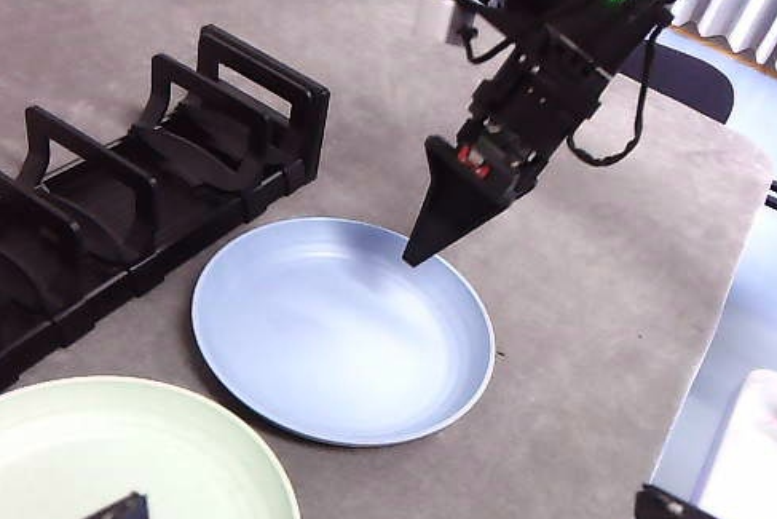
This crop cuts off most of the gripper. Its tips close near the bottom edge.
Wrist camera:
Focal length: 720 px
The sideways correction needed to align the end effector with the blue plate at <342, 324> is 0.04 m left.
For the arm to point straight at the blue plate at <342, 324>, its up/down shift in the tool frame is 0.08 m down.
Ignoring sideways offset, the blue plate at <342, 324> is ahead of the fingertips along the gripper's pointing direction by 0.36 m.
